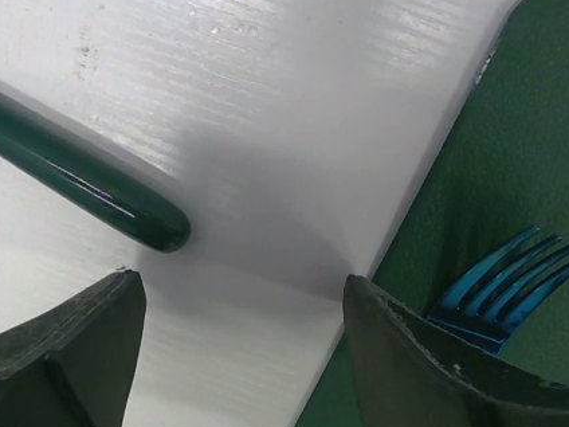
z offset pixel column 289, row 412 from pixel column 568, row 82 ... 4.4 cm
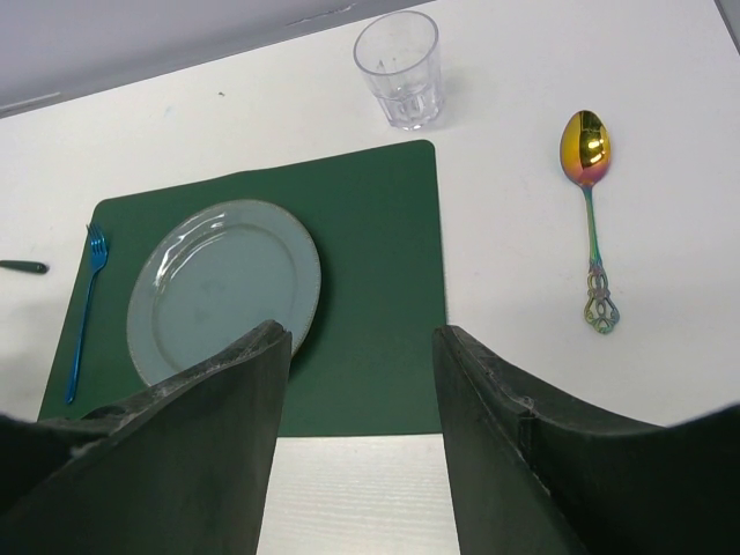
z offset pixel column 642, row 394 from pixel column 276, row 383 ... 20.9 cm
